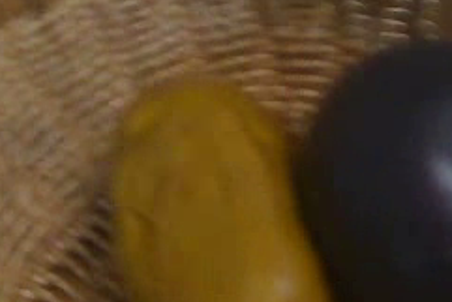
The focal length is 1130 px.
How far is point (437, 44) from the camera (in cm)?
29.6
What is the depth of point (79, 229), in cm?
34.8
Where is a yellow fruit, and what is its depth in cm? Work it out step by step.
Location: (212, 242)
Opposite edges: (120, 270), (301, 221)
Size in pixels = √((301 − 120)² + (270 − 221)²) = 188 px
Actual size ≈ 4.8 cm
Distance = focal length × actual size ÷ size in pixels = 1130 × 4.8 ÷ 188 = 28.9 cm
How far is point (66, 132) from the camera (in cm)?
34.8
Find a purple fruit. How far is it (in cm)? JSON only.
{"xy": [445, 194], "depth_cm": 27.0}
